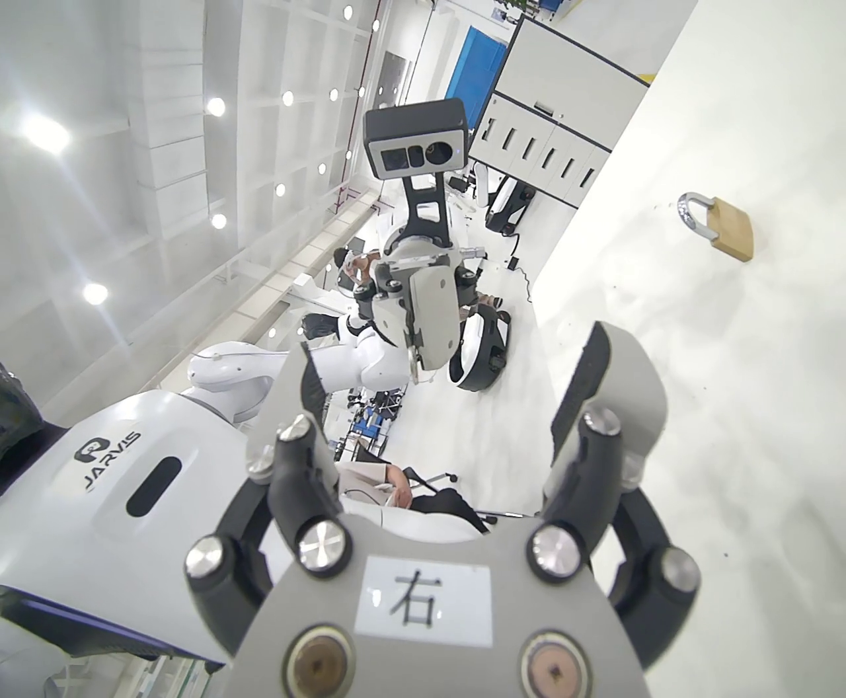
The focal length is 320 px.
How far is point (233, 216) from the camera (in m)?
4.28
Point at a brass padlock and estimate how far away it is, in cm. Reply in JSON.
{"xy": [724, 228], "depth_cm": 22.7}
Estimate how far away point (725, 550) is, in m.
0.18
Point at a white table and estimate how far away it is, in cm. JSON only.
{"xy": [727, 396], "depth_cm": 21.1}
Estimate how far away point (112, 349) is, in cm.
328.3
